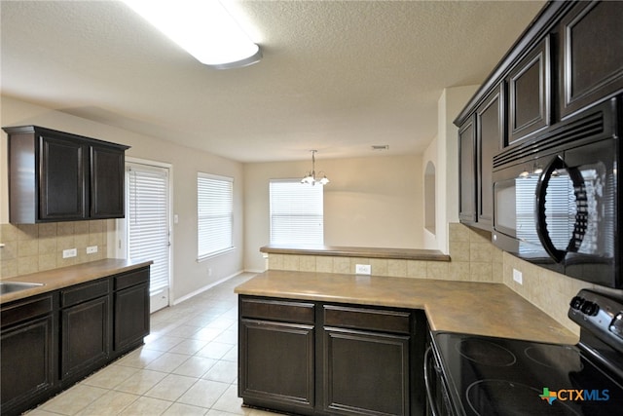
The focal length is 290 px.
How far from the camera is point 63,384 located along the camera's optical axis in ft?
8.16

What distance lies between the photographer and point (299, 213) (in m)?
6.57

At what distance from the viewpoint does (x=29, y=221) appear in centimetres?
257

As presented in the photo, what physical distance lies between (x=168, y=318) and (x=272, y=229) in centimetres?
304

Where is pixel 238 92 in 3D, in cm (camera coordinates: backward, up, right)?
(-254, 101, -64)

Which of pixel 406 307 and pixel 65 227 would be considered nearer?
pixel 406 307

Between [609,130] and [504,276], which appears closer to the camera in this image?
[609,130]

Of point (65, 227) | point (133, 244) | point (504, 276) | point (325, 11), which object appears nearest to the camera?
point (325, 11)

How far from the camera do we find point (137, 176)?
3992 millimetres

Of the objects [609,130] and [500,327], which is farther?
[500,327]

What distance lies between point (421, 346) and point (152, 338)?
124 inches

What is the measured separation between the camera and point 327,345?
6.82 ft

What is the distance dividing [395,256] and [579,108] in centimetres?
185

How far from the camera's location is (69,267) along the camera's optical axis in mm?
3016

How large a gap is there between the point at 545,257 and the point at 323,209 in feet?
17.8

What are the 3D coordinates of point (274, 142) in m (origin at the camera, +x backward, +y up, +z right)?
(-4.63, 1.03, -0.58)

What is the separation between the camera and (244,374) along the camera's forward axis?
226cm

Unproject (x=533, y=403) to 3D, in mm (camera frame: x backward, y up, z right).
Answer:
(-1021, -683, 777)

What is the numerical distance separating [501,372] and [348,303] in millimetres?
987

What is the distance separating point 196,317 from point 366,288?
2982mm

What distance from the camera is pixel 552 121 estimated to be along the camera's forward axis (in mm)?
1031

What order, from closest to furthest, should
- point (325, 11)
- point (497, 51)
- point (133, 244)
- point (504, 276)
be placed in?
point (325, 11) < point (497, 51) < point (504, 276) < point (133, 244)

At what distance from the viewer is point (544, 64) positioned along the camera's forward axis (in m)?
1.10
